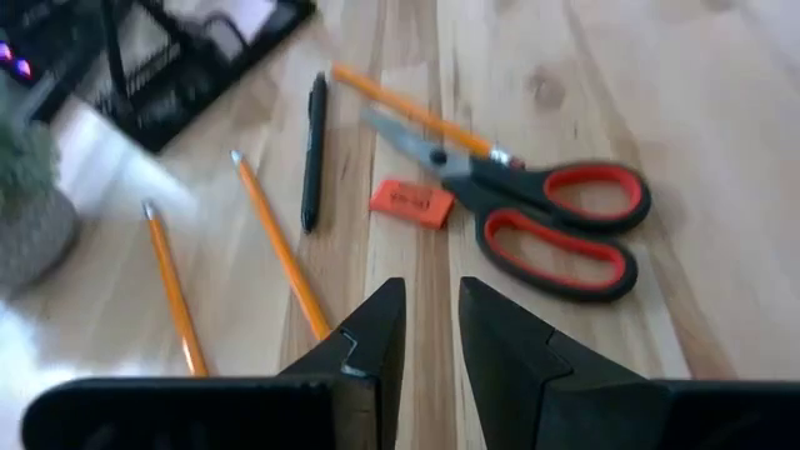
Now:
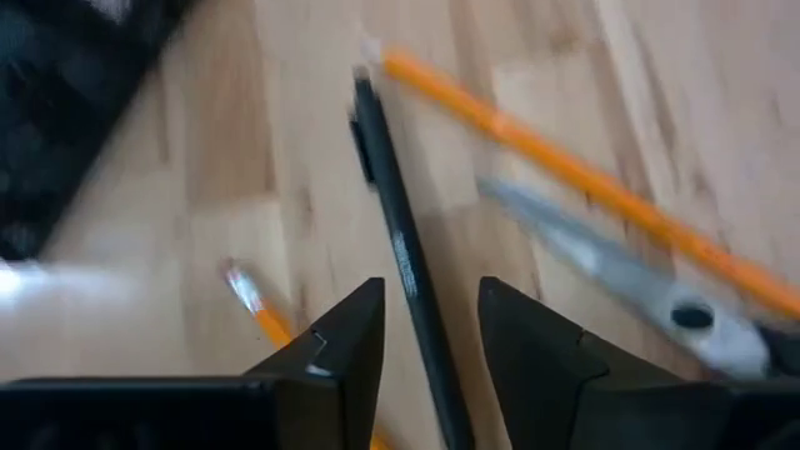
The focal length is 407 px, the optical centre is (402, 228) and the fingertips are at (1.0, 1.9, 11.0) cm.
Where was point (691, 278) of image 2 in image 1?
[449, 145]
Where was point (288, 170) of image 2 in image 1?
[277, 114]
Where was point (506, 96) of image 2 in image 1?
[385, 81]
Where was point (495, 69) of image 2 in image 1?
[383, 71]
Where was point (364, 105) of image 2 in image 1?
[317, 85]
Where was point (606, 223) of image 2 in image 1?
[415, 127]
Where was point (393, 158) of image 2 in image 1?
[324, 106]
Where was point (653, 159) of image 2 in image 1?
[446, 100]
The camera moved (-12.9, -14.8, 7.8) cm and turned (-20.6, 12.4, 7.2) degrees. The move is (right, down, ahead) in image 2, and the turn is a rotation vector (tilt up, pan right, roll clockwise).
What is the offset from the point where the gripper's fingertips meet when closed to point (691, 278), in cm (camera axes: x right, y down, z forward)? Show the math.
In image 1: (449, 145)
Lens distortion: small
Corrected for the turn = (449, 145) rotated by (20.6, -12.4, -7.2) degrees = (337, -28)
Parallax in x = 337 - 691 = -354 px
Pixels from centre = 337 - 402 = -65 px
Depth = (focal length * move right - pixels from centre * move ahead) / parallax = (407 * (-12.9) - (-65) * 7.8) / (-354) = (-5250.3 - (-507)) / (-354) = -4743.3 / (-354) = 13.4 cm
Right of the camera ~ 9.7 cm
Down from the camera ~ 1.6 cm
Offset = (right, down, depth) - fingertips = (9.7, 1.6, 13.4) - (1.0, 1.9, 11.0) = (8.7, -0.3, 2.4) cm
If I closed now, would that point be between the fingertips? no
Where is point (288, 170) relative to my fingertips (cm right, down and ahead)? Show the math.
In image 1: (277, 114)
Lens distortion: small
Corrected for the turn = (277, 114) rotated by (20.6, -12.4, -7.2) degrees = (104, -66)
Parallax in y = -66 - 170 = -236 px
Pixels from centre = -66 - 228 = -294 px
Depth = (focal length * move down - pixels from centre * move ahead) / parallax = (407 * (-14.8) - (-294) * 7.8) / (-236) = (-6023.6 - (-2293.2)) / (-236) = -3730.4 / (-236) = 15.8 cm
Right of the camera = (x - centre x) * depth / focal length = (288 - 402) * 15.8 / 407 = -4.4 cm
Down from the camera = (y - centre y) * depth / focal length = (170 - 228) * 15.8 / 407 = -2.3 cm
Offset = (right, down, depth) - fingertips = (-4.4, -2.3, 15.8) - (1.0, 1.9, 11.0) = (-5.4, -4.2, 4.8) cm
If I closed now, would that point be between the fingertips? no
